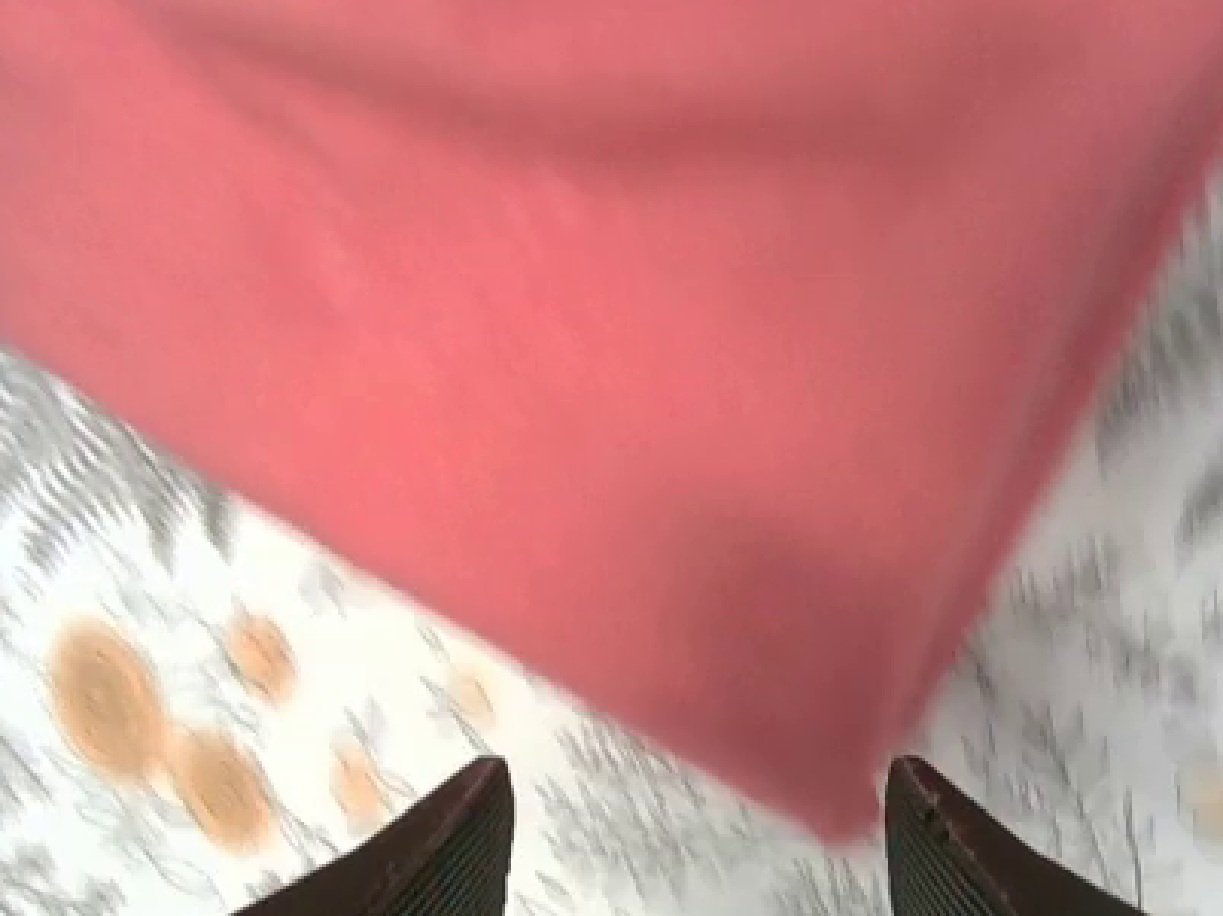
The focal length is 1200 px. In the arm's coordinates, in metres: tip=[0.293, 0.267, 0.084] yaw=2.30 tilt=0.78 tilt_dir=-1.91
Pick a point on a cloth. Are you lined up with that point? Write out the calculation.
Cloth: at (649, 266)
Where the gripper would land if lowered vertically: (856, 672)
Gap right in the image ≈ -0.036 m
Gap up in the image ≈ 0.067 m
Image right, in the arm's axes = (cos(yaw), sin(yaw)) = (cos(2.30), sin(2.30)) = (-0.666, 0.746)
Image up, in the arm's axes = (-sin(yaw), cos(yaw)) = (-0.746, -0.666)
Move = gap right × image right + gap up × image up = -0.036 × (-0.666, 0.746) + 0.067 × (-0.746, -0.666) = (-0.026, -0.071) m
New position = tip + move = (0.293, 0.267) + (-0.026, -0.071) = (0.267, 0.196) m
Distance to move = √((-0.026)² + (-0.071)²) = 0.076 m
Lined up (within 0.02 m)? 0.076 ≥ 0.02, so no
